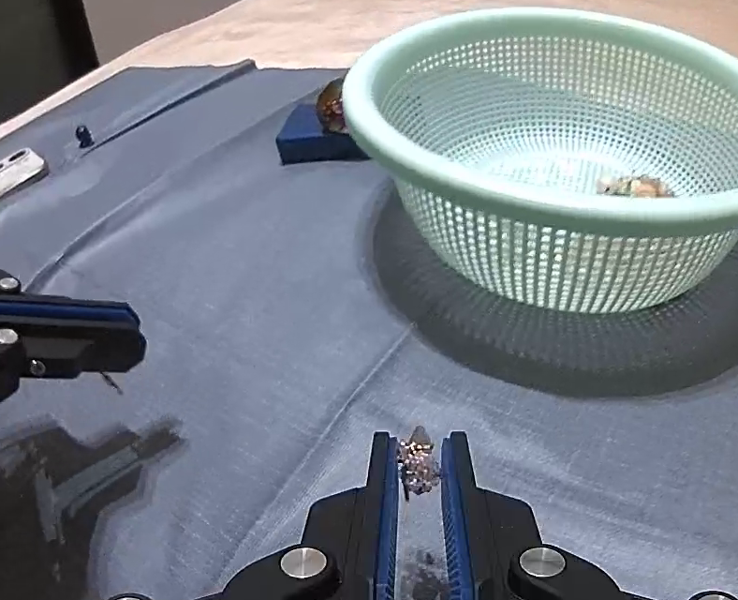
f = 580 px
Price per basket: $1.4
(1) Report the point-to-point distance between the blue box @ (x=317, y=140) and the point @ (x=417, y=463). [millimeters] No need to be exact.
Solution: 271 millimetres
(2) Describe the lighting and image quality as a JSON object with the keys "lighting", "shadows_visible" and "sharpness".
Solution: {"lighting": "bright", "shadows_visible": true, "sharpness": "slightly soft"}
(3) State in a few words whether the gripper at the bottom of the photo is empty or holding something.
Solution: holding a small sparkly object
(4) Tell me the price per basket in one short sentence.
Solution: The price per basket is $1.4.
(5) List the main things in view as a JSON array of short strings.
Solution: ["light green mesh basket", "small colourful item in the basket", "blue block", "shiny brownish object on the blue block", "black and blue gripper jaws", "second black and blue gripper at the left", "small sparkly object between the jaws", "small dark object on the cloth", "white object at the left edge", "grey-blue cloth"]
